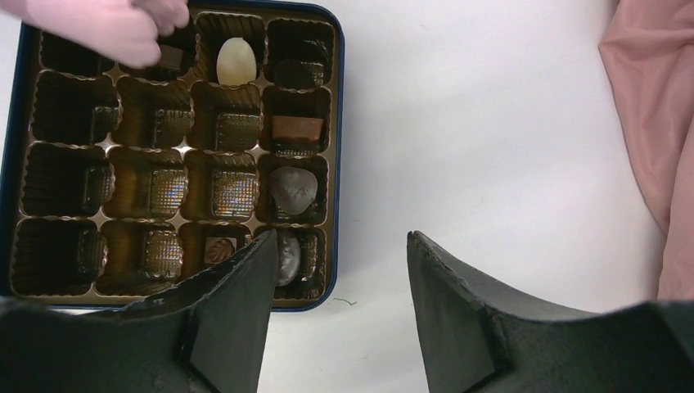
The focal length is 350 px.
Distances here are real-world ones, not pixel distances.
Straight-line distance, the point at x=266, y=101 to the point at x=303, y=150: 4.4 cm.
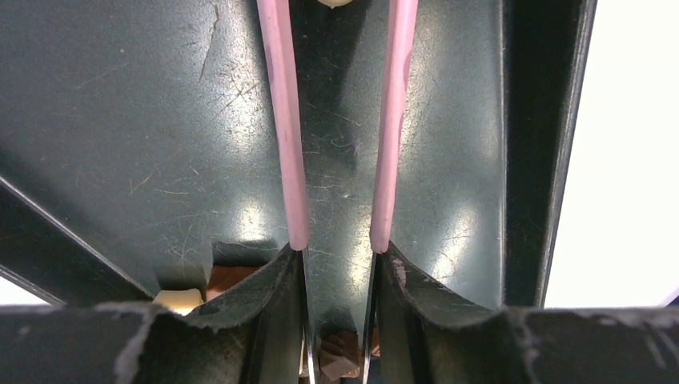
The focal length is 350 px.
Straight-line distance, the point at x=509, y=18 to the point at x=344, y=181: 9.1 cm.
